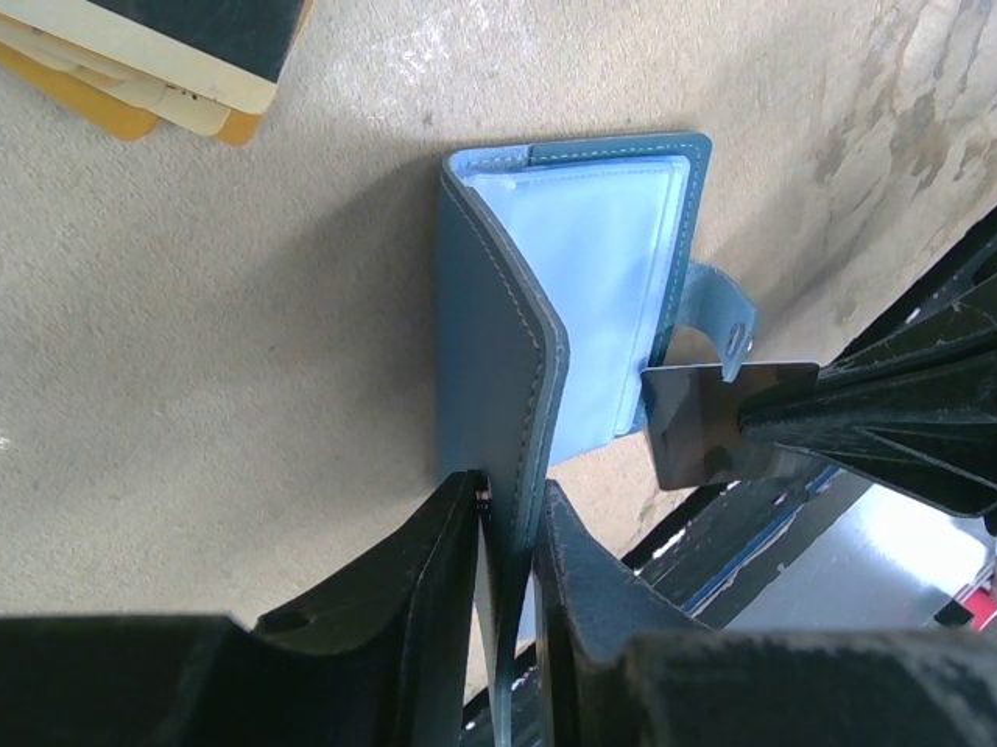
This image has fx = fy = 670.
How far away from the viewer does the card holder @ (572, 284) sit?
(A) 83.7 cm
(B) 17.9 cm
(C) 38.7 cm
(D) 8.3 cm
(B) 17.9 cm

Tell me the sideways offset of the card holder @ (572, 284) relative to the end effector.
1.7 cm right

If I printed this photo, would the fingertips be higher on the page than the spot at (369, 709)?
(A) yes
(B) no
(A) yes

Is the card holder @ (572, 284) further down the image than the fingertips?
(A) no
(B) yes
(A) no

